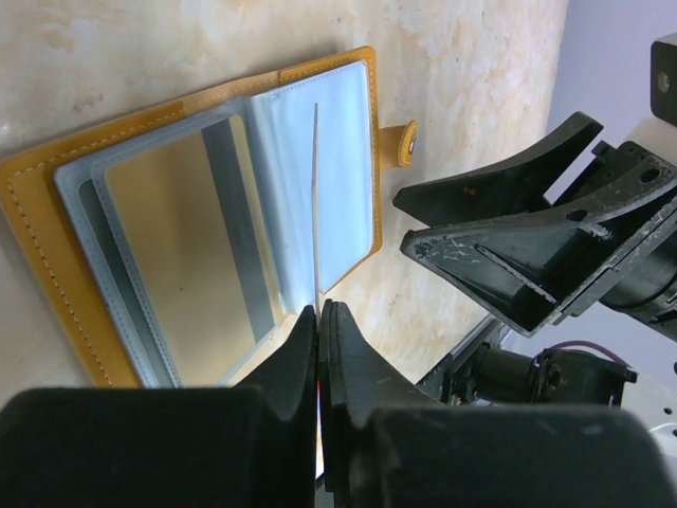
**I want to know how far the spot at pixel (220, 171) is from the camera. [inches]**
5.9 inches

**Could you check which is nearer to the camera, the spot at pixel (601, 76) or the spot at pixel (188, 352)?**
The spot at pixel (188, 352)

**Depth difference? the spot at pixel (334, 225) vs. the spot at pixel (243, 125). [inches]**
1.8 inches

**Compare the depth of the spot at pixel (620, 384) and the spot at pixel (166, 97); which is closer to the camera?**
The spot at pixel (166, 97)

